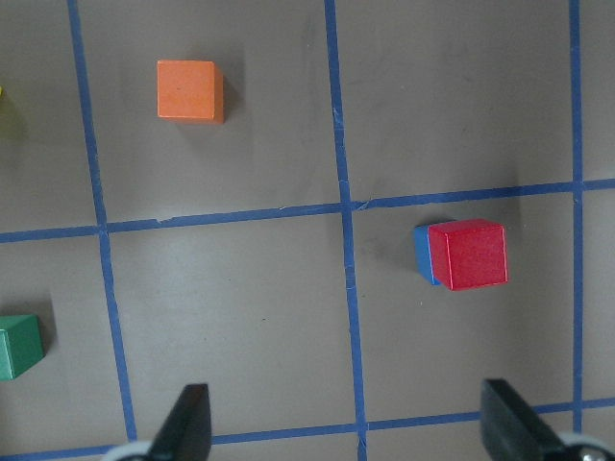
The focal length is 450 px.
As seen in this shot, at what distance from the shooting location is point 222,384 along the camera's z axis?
0.47 m

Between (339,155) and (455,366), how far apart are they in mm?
254

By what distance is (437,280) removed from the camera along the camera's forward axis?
40.7cm

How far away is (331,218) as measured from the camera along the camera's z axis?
17.78 inches

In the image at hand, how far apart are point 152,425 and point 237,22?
0.42 metres

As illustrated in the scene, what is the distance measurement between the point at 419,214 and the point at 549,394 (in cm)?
24.5

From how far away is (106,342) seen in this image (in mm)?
464

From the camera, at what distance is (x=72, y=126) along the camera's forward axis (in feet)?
1.43

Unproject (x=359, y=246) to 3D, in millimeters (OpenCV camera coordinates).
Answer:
(51, 16, 456)

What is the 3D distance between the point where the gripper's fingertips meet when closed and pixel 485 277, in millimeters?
243

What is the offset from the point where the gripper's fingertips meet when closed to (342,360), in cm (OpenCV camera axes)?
(2.3, 8.0, 31.1)

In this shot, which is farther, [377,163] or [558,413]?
[558,413]

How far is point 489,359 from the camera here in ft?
1.56

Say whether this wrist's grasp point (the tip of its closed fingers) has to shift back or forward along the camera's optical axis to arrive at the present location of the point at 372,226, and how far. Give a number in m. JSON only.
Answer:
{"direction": "forward", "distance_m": 0.293}

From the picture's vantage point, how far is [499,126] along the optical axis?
0.44 metres

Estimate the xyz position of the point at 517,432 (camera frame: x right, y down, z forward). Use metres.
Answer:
(0.055, 0.054, 0.119)

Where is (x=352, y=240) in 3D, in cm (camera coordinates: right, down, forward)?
(4.3, 1.0, 45.5)

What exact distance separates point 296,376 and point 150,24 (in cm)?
38.0

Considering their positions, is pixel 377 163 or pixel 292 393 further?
pixel 292 393

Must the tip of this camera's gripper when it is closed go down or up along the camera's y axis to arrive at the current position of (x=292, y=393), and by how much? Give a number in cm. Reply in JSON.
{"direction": "down", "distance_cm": 11.5}

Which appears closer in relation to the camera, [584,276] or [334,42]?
[334,42]

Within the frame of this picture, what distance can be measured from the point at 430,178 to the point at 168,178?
0.854 feet

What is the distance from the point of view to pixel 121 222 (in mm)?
448

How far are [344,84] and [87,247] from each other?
303 mm

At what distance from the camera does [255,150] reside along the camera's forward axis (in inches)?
17.38
